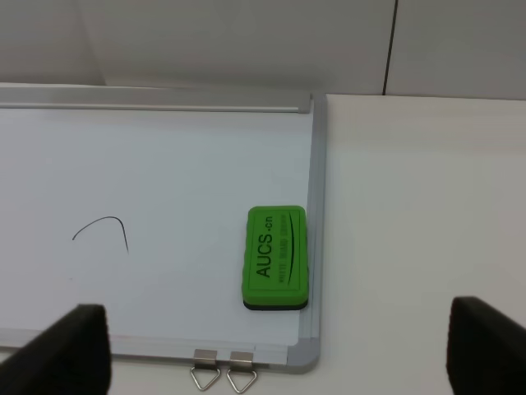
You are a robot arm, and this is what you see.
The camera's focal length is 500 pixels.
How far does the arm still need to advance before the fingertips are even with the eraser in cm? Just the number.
30.8
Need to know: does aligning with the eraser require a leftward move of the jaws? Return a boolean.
false
